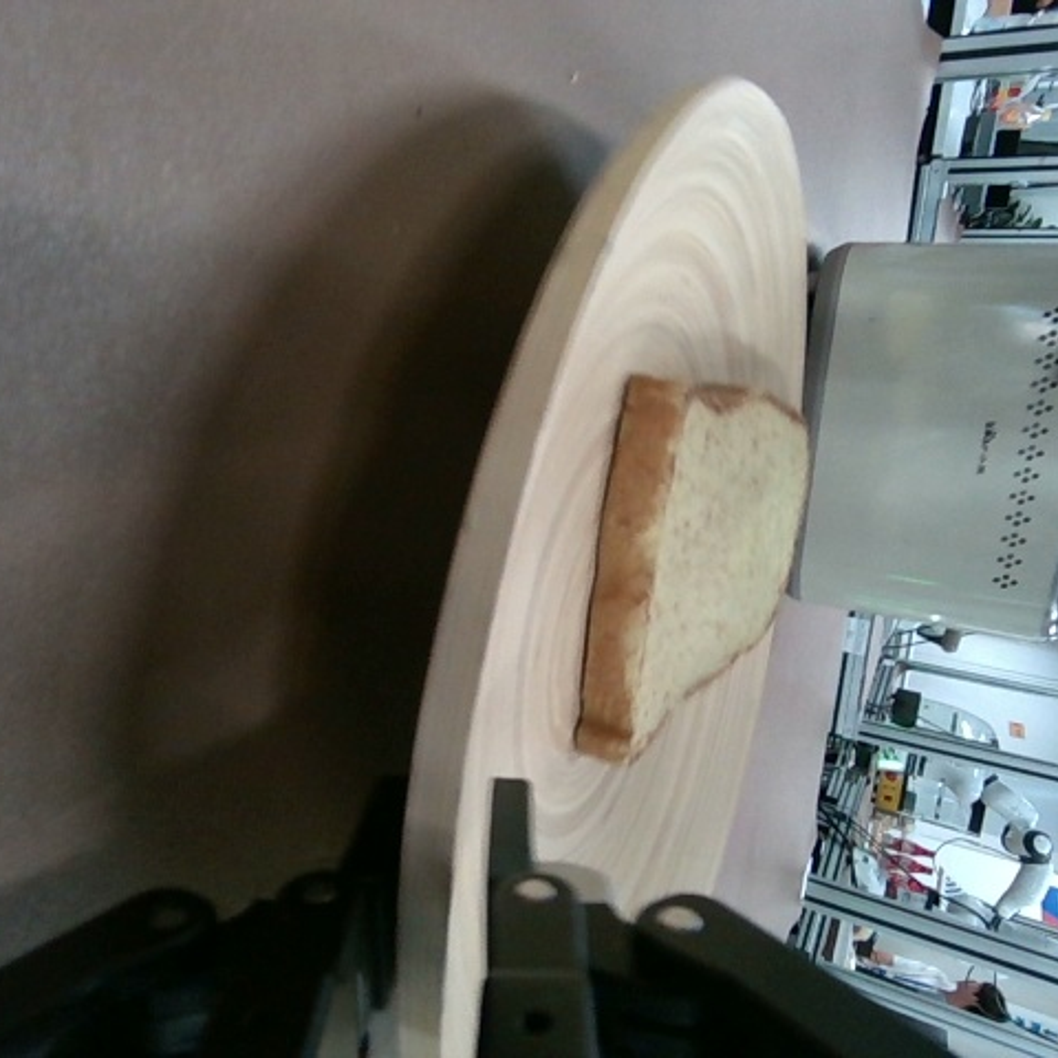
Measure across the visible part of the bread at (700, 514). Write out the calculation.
True size: about 9.6 cm
Opposite edges: (658, 730), (725, 386)
Size in the image = sqrt((725 - 658)^2 + (730 - 386)^2) = 350 px
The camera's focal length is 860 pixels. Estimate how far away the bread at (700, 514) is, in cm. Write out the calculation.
Distance = focal length * true size / size in the image = 860 * 9.6 / 350 = 23.6 cm
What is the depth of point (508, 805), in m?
0.15
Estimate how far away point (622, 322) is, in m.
0.20
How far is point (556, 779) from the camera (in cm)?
21.2
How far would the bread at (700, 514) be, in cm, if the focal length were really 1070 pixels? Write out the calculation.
Distance = focal length * true size / size in the image = 1070 * 9.6 / 350 = 29.3 cm
